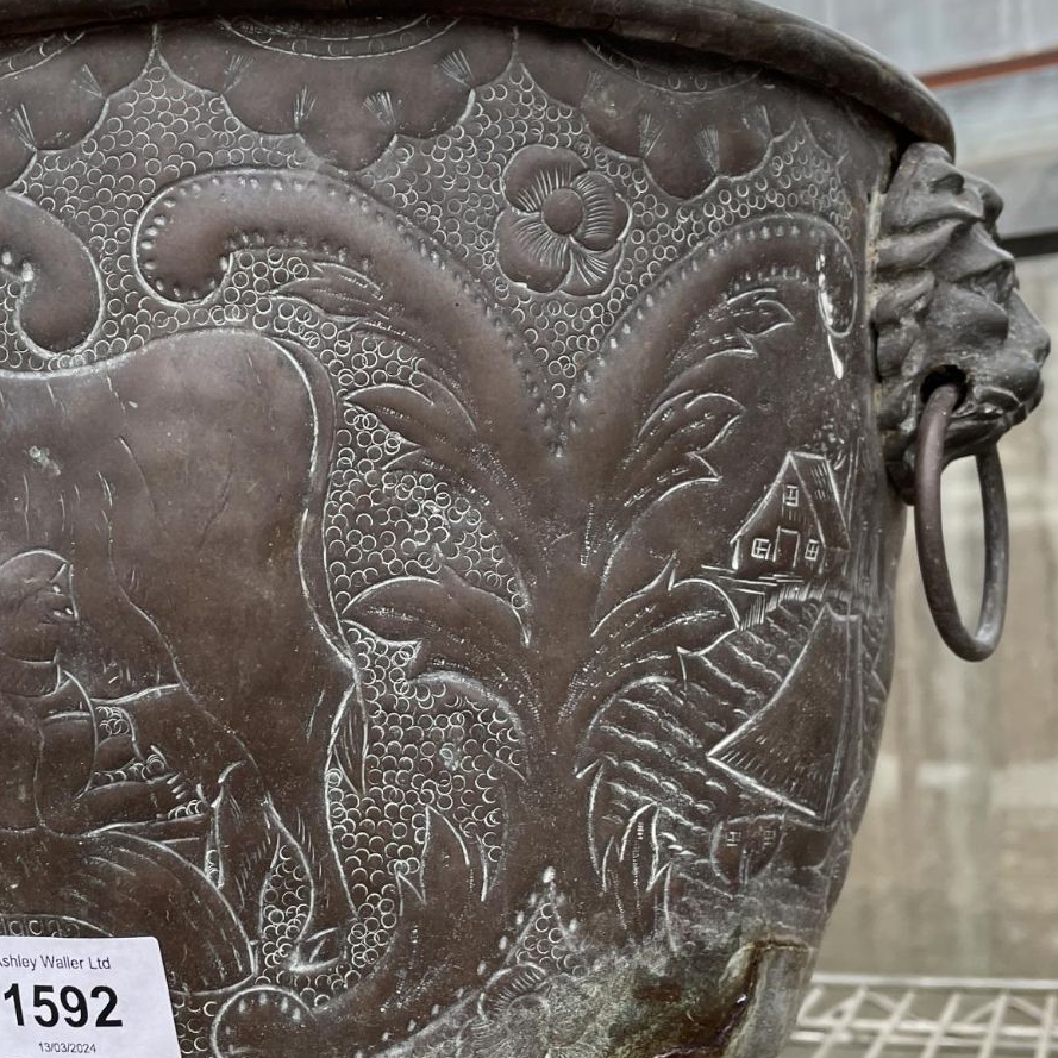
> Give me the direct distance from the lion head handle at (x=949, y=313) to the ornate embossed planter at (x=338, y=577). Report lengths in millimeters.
184
